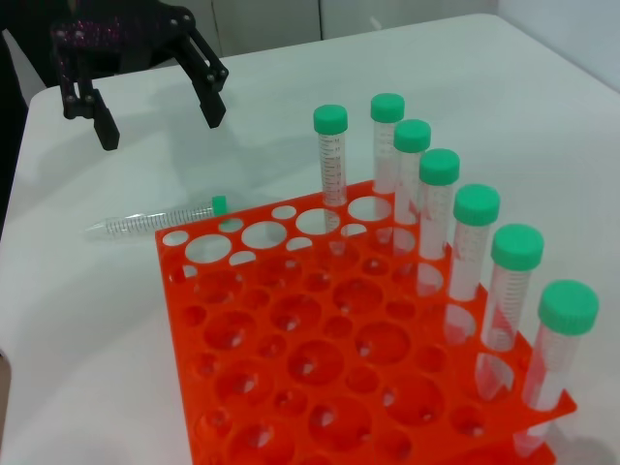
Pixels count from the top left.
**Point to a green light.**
not found

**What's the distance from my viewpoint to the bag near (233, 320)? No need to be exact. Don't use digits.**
no bag in this image

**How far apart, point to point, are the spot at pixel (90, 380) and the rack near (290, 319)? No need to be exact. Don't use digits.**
one hundred thirty-five millimetres

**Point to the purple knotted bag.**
not in the image

